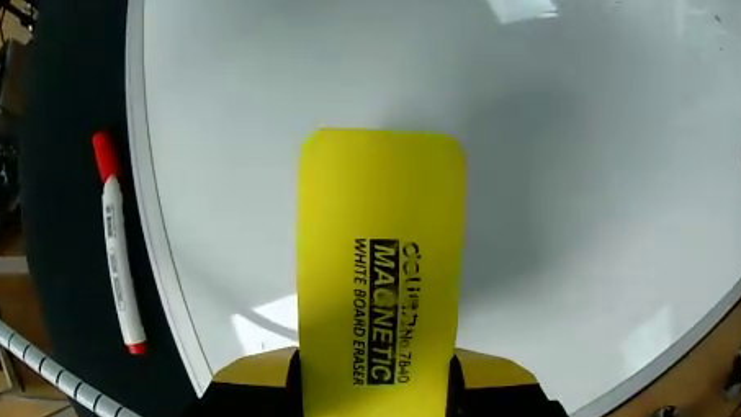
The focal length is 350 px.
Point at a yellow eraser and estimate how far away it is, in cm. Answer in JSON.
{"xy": [383, 192], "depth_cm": 9.0}
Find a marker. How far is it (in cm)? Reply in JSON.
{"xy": [131, 327], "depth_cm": 16.7}
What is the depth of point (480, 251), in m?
0.175
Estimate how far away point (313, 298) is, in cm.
8.7
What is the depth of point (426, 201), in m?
0.091
